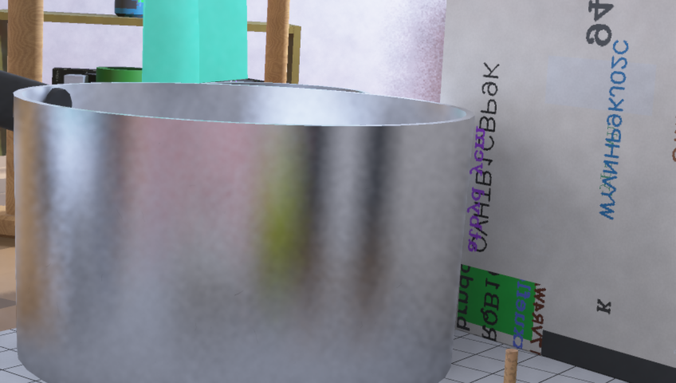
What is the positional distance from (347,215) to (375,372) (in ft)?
0.18

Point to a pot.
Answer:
[234,232]

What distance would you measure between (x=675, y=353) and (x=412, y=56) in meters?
2.90

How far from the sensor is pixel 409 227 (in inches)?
16.46

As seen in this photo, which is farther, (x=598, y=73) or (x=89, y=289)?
(x=598, y=73)

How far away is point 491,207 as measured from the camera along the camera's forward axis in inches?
20.03

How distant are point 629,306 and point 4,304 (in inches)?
10.30

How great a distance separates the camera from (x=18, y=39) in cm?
66.7

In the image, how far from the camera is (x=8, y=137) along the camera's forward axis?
2.225ft

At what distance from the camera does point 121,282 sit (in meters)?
0.40

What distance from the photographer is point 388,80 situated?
331.5 centimetres

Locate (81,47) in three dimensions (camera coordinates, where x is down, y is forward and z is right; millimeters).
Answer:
(-362, 3167, -645)

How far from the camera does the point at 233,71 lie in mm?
907

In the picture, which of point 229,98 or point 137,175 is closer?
point 137,175

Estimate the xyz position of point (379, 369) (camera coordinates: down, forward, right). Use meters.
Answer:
(0.059, 0.420, 0.014)

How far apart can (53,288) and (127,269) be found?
0.116ft

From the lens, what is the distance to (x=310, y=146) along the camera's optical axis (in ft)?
1.29

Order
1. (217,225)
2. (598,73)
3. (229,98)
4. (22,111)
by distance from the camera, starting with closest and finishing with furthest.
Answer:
(217,225) → (22,111) → (598,73) → (229,98)
